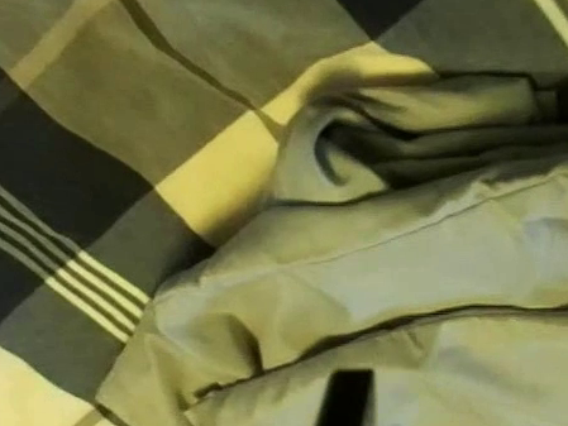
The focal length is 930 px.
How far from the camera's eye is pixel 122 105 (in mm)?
446

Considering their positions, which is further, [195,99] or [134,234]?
[134,234]

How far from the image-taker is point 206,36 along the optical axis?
1.335ft

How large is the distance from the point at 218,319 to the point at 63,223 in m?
0.09

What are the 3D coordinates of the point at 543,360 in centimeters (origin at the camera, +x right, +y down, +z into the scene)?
(11.7, 6.7, 40.5)

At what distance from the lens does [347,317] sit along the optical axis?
432mm

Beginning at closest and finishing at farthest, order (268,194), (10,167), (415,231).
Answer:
(415,231) < (268,194) < (10,167)

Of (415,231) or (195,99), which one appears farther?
(195,99)

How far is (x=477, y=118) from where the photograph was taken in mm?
396

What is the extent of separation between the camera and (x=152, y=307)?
1.666 ft

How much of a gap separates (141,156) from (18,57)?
6.6 centimetres

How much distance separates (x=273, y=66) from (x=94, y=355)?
23.0 centimetres

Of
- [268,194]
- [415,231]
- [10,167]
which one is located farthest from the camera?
[10,167]

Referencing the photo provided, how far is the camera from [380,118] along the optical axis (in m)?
0.41

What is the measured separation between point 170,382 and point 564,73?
283 millimetres

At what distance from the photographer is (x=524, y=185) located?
353mm

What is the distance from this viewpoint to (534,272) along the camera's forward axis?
0.38 m

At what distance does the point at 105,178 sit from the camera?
0.48 meters

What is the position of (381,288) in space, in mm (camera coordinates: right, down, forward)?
(43, 33, 404)

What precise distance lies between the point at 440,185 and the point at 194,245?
16.4 cm

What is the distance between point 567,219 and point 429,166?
0.211 ft

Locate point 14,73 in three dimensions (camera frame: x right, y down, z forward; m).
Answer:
(-0.117, -0.060, 0.449)
